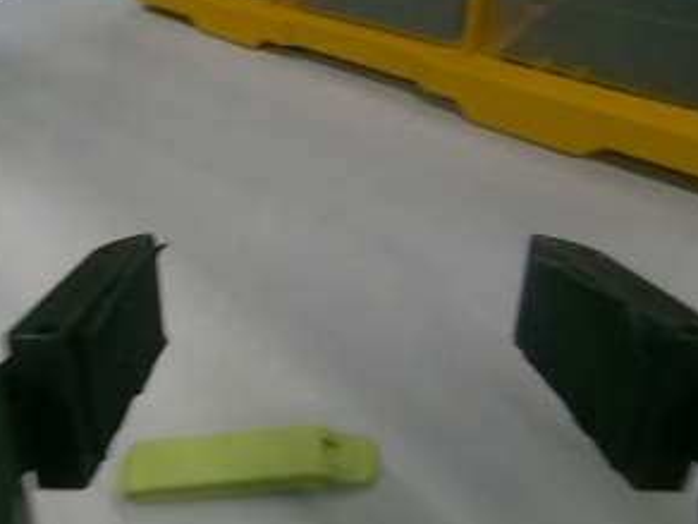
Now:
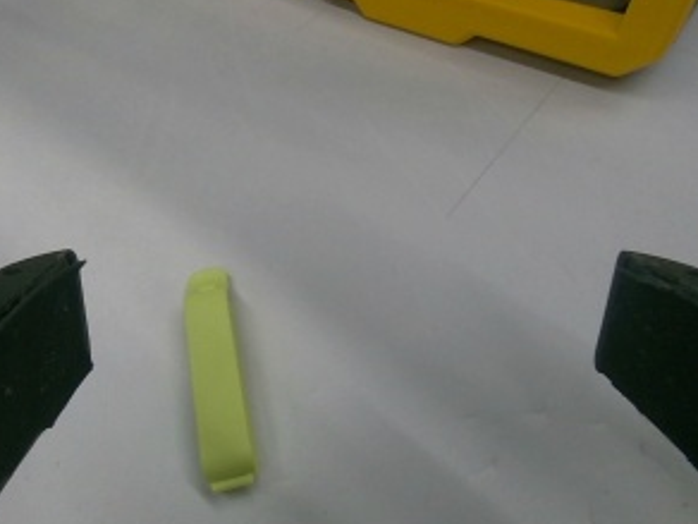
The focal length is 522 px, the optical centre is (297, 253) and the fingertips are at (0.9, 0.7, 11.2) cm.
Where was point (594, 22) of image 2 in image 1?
out of view
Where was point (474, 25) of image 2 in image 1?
[603, 137]
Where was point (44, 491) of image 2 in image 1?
out of view
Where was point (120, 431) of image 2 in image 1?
out of view
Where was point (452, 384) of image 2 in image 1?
out of view
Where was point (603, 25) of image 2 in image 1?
out of view
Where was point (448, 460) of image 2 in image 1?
out of view
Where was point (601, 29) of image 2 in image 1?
out of view
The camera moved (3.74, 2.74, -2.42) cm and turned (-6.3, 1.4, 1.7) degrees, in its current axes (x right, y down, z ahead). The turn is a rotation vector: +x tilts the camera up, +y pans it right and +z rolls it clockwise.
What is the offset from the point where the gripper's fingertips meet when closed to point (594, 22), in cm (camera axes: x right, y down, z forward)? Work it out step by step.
Same point in image 1: out of view, so can't triangulate
Estimated depth ≈ 19.2 cm
Right of the camera = (x − centre x) × depth ÷ focal length = (594 − 297) × 19.2 ÷ 522 = 10.9 cm
Down from the camera = (y − centre y) × depth ÷ focal length = (22 − 253) × 19.2 ÷ 522 = -8.5 cm
Offset = (right, down, depth) − fingertips = (10.9, -8.5, 19.2) − (0.9, 0.7, 11.2) = (10.0, -9.2, 8.0) cm
Between the fingers? no
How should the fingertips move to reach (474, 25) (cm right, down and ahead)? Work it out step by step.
Same point in image 1: (603, 137)
Lens distortion: small
Without the rotation = (603, 137) rotated by (6.3, -1.4, -1.7) degrees = (591, 68)
Shift in x = 591 − 474 = 117 px
Pixels from centre = 591 − 297 = 294 px
Depth = (focal length × move right − pixels from centre × move ahead) ÷ shift = (522 × 3.74 − 294 × (-2.42)) ÷ 117 = (1952.28 − (-711.48)) ÷ 117 = 2663.76 ÷ 117 = 22.8 cm
Right of the camera = (x − centre x) × depth ÷ focal length = (474 − 297) × 22.8 ÷ 522 = 7.7 cm
Down from the camera = (y − centre y) × depth ÷ focal length = (25 − 253) × 22.8 ÷ 522 = -10.0 cm
Offset = (right, down, depth) − fingertips = (7.7, -10.0, 22.8) − (0.9, 0.7, 11.2) = (6.8, -10.7, 11.6) cm
Between the fingers? no
